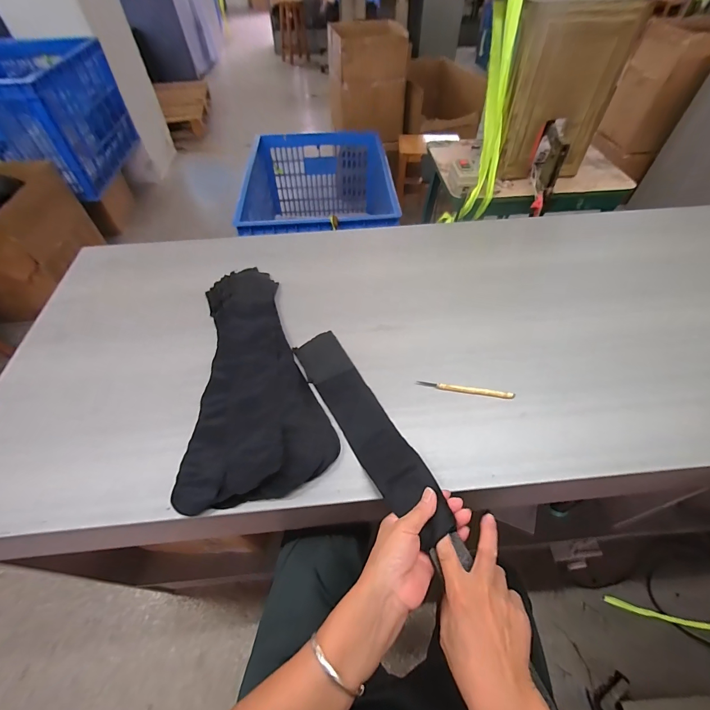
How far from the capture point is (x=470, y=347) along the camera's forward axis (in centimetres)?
59.7

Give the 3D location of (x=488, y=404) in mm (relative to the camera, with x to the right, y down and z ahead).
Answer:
(201, 74, 522)

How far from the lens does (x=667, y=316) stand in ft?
2.054

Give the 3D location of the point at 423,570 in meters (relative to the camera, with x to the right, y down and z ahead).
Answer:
(0.073, 0.230, 0.371)

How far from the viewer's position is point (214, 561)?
0.792 meters

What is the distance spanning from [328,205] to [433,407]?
177.7 cm

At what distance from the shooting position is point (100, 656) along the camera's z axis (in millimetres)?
899

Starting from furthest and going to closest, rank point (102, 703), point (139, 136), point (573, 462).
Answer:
point (139, 136) → point (102, 703) → point (573, 462)

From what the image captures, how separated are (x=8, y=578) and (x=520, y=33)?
1876mm

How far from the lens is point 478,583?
1.129 ft

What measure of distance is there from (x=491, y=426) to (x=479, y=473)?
0.076 meters

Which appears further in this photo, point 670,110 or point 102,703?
point 670,110

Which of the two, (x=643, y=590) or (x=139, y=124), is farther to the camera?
(x=139, y=124)

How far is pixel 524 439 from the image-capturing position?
49.3 cm

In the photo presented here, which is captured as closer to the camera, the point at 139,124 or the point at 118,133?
the point at 118,133

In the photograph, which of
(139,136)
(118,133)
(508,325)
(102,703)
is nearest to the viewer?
(508,325)

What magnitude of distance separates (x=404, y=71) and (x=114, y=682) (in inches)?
98.93

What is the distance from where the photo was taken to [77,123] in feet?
5.135

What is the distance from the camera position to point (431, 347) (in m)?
0.598

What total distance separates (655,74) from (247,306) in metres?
2.287

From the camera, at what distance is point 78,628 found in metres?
0.968

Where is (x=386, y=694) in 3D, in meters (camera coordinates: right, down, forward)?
(0.036, 0.393, 0.404)

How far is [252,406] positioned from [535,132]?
885mm
